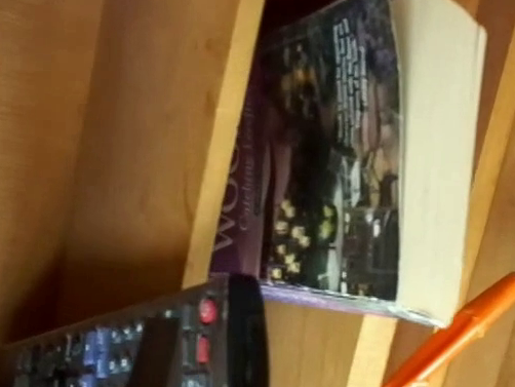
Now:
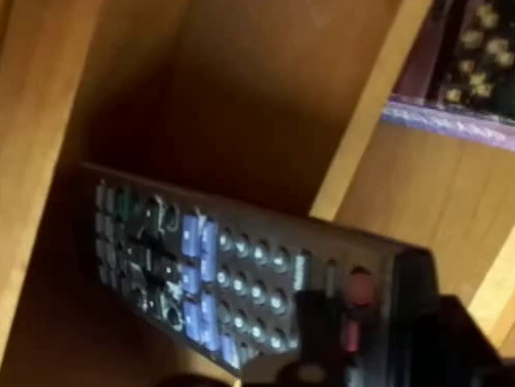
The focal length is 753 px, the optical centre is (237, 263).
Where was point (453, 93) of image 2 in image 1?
[276, 272]
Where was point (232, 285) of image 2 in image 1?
out of view
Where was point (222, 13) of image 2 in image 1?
[90, 233]
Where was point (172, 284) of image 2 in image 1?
out of view
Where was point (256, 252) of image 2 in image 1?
out of view
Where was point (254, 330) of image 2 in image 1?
out of view
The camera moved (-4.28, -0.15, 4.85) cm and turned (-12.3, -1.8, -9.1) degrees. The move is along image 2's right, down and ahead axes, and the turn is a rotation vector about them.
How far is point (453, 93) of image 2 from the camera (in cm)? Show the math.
Match in image 1: (276, 272)
Lens distortion: small
With the camera's turn undone = (276, 272) rotated by (12.3, 1.8, 9.1) degrees = (312, 117)
Shift in x = 312 - 453 = -141 px
Pixels from centre = 312 - 237 = 75 px
Depth = (focal length · move right - pixels from centre · move ahead) / shift = (753 · (-4.28) - 75 · 4.85) / (-141) = (-3222.84 - 363.75) / (-141) = -3586.59 / (-141) = 25.4 cm
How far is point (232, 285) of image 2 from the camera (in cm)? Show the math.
Match in image 1: out of view, so can't triangulate
Depth ≈ 21.0 cm
